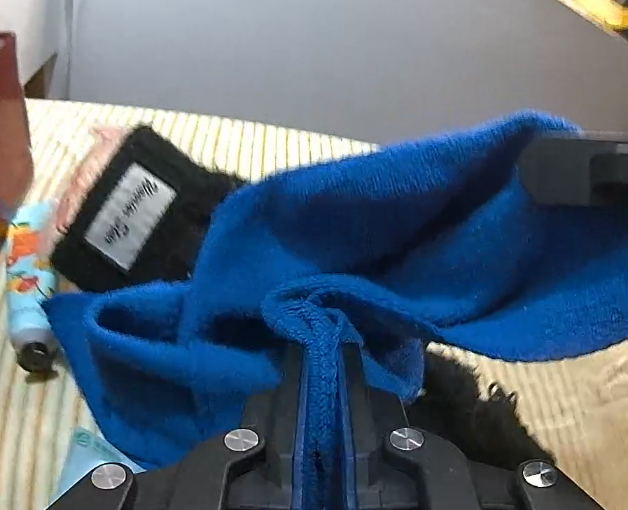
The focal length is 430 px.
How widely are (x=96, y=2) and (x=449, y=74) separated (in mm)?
597

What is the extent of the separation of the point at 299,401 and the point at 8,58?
0.707 feet

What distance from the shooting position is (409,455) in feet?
0.246

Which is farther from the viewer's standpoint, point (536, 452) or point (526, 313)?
point (536, 452)

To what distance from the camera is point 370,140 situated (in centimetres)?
76.7

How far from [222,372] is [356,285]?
48mm

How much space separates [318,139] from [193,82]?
1.352ft

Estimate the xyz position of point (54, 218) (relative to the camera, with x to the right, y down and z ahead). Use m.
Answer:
(-0.123, -0.017, 0.178)

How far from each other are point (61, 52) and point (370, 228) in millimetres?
705

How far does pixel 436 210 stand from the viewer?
110 mm

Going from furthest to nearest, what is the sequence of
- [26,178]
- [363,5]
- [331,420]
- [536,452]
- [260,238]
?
1. [363,5]
2. [26,178]
3. [536,452]
4. [260,238]
5. [331,420]

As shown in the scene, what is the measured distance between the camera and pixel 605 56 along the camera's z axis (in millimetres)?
623

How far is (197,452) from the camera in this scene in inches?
2.99

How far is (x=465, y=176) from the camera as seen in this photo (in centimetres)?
10.4

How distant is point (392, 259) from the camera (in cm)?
12.1

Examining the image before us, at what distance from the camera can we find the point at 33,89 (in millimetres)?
564

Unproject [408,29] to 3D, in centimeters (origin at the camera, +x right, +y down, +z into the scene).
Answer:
(14.9, -35.9, 60.5)

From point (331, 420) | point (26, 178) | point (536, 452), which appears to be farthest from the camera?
point (26, 178)

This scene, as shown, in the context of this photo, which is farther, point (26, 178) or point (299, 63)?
point (299, 63)

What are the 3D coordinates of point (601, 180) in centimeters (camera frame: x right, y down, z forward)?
(6.8, -1.7, 8.4)

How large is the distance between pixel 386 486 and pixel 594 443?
0.240m

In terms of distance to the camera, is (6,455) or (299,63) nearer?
(6,455)

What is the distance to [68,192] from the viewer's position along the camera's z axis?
7.17 inches
